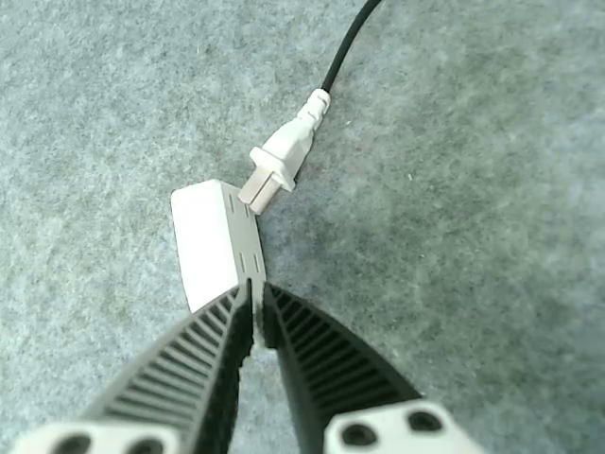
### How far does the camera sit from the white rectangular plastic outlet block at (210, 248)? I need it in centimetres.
14.2 cm

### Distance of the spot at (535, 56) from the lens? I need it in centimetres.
14.7 cm

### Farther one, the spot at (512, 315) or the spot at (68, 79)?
the spot at (68, 79)

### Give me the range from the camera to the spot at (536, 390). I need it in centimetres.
13.1 cm

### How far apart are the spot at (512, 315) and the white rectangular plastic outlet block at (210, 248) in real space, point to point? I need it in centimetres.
10.0 cm

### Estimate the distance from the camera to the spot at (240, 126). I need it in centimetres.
18.5 cm

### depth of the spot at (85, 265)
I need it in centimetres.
20.2 cm

